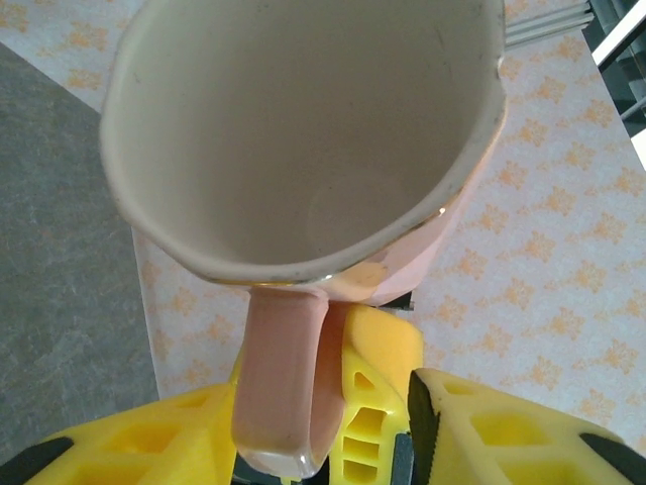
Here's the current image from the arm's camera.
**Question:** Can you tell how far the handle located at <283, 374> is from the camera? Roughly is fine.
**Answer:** 0.08 meters

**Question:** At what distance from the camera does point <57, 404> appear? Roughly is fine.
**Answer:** 0.46 meters

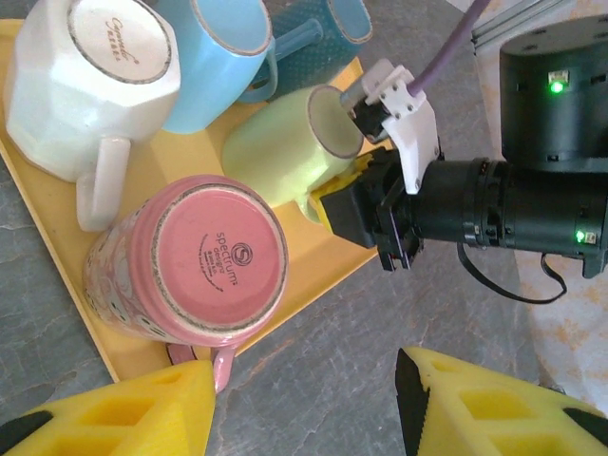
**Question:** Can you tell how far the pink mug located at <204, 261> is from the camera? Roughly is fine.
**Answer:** 0.18 meters

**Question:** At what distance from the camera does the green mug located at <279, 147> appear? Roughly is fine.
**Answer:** 0.27 meters

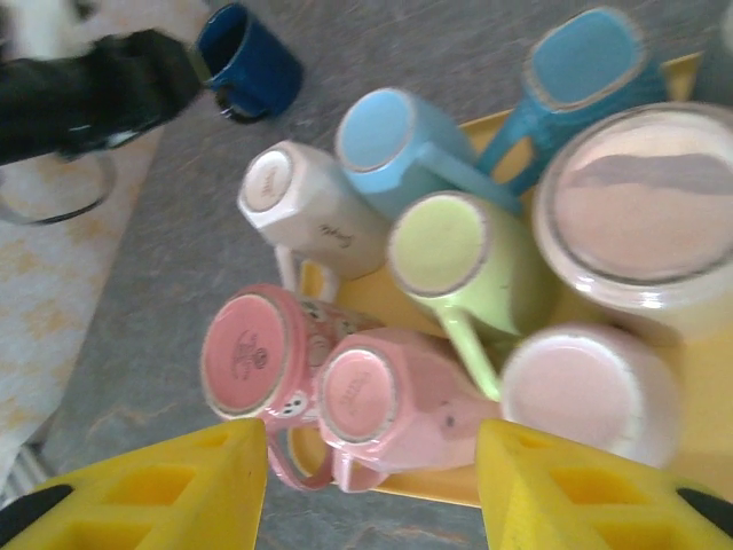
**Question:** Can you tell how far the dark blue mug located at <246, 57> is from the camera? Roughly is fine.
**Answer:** 0.43 meters

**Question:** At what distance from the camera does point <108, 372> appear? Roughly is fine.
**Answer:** 0.56 meters

